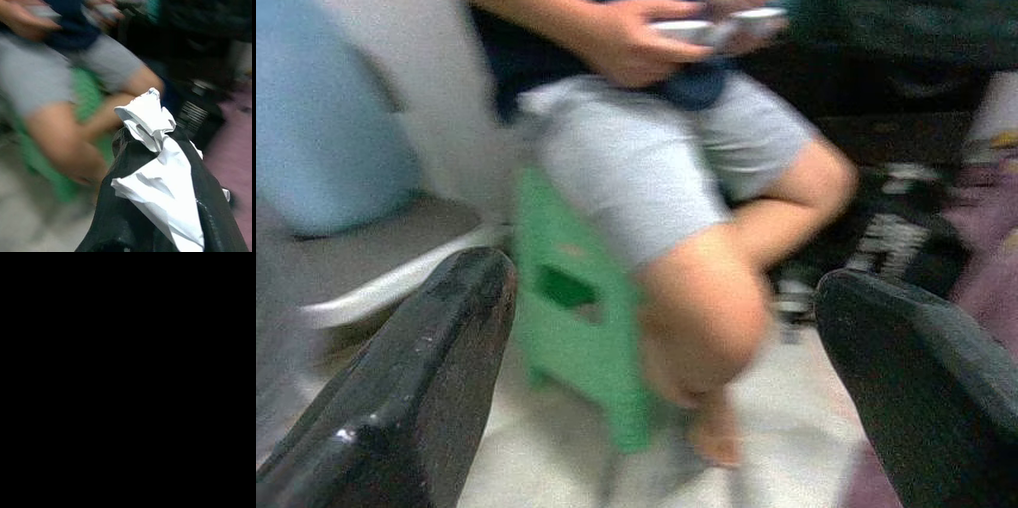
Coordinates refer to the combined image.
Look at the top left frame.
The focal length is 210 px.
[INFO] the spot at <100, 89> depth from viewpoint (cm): 87
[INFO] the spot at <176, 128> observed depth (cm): 7
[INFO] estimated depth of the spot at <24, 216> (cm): 91
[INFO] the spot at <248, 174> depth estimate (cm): 51
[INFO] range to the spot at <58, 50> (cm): 68
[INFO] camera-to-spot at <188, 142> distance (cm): 7
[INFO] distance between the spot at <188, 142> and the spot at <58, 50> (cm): 70
